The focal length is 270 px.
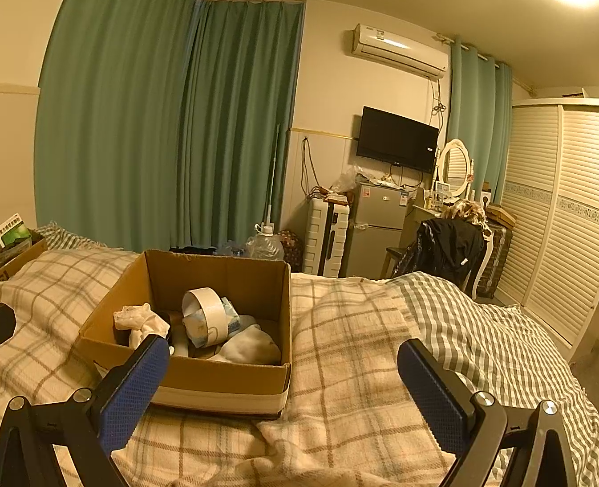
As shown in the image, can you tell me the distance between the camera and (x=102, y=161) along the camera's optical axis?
105.9 centimetres

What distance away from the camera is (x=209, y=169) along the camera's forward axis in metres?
2.194

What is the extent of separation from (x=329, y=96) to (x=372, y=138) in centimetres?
50.1

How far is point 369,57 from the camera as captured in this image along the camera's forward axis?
1.934m

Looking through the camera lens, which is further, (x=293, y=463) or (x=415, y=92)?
(x=415, y=92)

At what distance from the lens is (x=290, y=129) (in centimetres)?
214.2

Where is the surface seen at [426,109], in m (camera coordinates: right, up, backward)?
(1.166, 1.225, -2.104)

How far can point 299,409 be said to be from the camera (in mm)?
265

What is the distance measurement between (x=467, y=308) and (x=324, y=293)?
0.262 m

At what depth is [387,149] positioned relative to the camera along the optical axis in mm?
2142

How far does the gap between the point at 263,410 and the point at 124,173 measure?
154.2cm

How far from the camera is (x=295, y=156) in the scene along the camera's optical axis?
220.3 cm

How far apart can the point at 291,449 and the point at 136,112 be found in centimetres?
175.0

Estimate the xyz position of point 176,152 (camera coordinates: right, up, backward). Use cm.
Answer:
(-102.1, 78.0, -206.8)

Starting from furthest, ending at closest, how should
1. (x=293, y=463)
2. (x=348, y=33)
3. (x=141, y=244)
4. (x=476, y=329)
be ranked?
(x=348, y=33) → (x=141, y=244) → (x=476, y=329) → (x=293, y=463)

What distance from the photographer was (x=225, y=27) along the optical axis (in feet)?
5.962

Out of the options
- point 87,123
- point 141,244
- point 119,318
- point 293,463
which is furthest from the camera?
point 141,244

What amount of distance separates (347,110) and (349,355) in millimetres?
2203

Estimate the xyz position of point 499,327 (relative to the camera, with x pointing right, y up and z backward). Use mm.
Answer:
(361, -143, -380)

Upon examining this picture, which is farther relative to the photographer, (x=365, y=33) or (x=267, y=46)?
(x=267, y=46)

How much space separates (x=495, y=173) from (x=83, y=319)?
10.165ft

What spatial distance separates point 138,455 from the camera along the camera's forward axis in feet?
0.593

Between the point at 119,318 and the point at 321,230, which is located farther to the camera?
the point at 321,230
